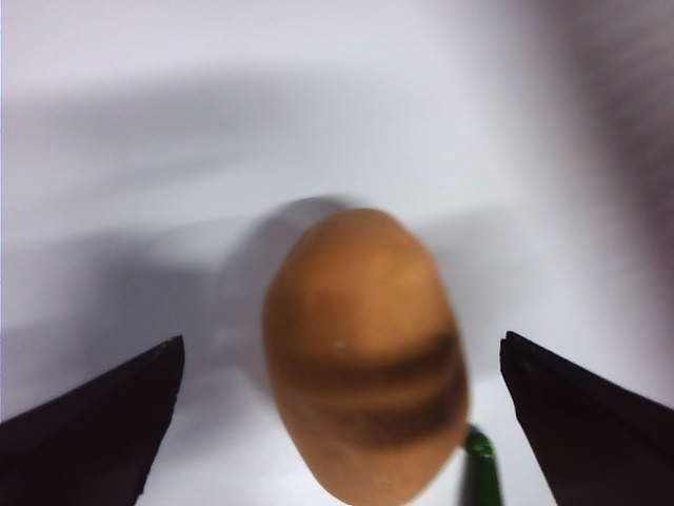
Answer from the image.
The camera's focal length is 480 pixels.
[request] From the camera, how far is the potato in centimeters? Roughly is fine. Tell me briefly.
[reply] I'd say 13 centimetres.
